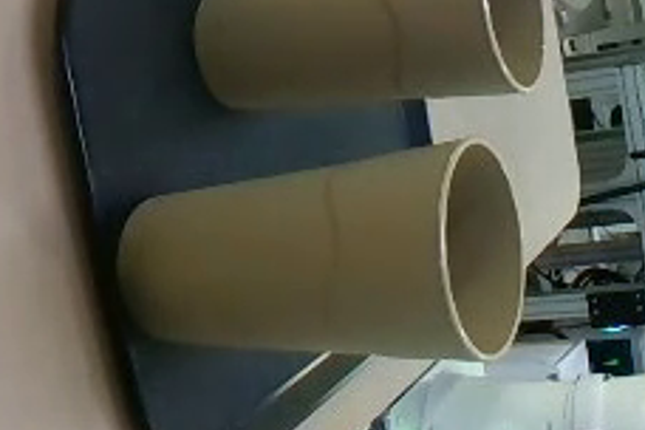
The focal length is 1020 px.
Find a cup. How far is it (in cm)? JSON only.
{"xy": [388, 253], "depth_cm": 36.2}
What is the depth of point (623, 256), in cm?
326.9
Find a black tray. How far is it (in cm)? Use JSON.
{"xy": [145, 120], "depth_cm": 45.6}
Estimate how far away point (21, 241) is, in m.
0.38
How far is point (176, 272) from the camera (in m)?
0.40
